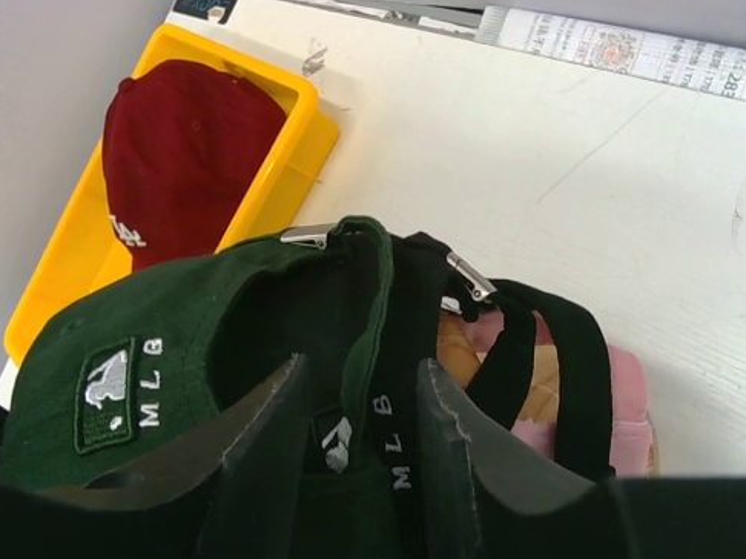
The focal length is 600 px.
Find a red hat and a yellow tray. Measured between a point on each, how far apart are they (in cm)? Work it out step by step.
Red hat: at (191, 131), depth ≈ 50.0 cm
Yellow tray: at (85, 257), depth ≈ 63.2 cm
Offset across the image ≈ 18.2 cm
Depth offset = 63.2 - 50.0 = 13.2 cm
Total distance = sqrt(offset across the image^2 + depth offset^2) = sqrt(18.2^2 + 13.2^2) = 22.5 cm
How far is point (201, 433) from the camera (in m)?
0.096
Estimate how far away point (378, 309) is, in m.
0.163
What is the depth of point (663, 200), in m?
0.366
